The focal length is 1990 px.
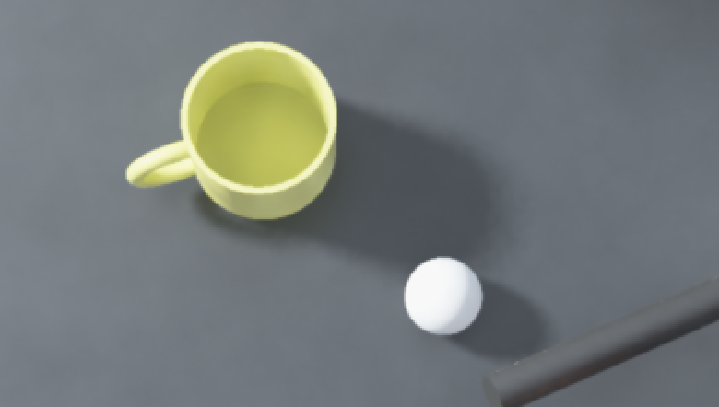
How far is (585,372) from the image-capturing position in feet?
3.348

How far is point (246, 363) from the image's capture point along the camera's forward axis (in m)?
1.132

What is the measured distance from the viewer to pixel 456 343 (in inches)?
44.71

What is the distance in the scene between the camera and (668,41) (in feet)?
3.839

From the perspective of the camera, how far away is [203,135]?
115.2cm

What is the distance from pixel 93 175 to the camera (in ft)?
3.776

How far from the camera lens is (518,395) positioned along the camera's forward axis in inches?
39.70

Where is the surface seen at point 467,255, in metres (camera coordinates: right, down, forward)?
(0.062, 0.030, 1.145)

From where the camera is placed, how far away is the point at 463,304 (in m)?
1.100

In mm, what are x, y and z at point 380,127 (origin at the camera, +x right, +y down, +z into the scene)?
(12, -44, 1158)

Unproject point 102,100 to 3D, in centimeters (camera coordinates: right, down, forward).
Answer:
(-14.9, -6.0, 115.9)

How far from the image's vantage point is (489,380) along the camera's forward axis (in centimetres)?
101.0
